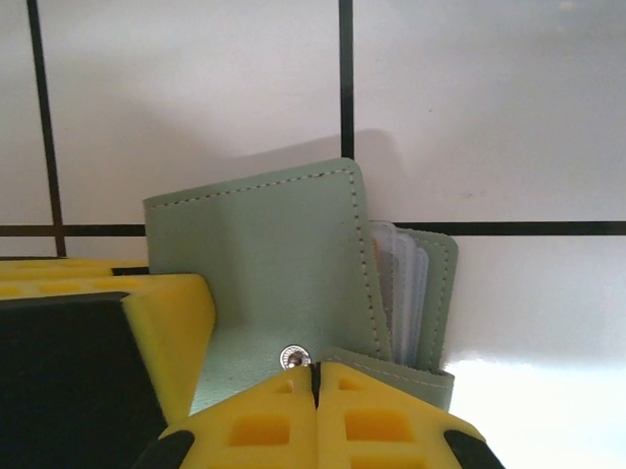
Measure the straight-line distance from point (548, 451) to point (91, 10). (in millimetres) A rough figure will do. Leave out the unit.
195
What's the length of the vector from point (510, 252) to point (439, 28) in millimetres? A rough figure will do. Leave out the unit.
65
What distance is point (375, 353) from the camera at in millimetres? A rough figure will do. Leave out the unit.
107
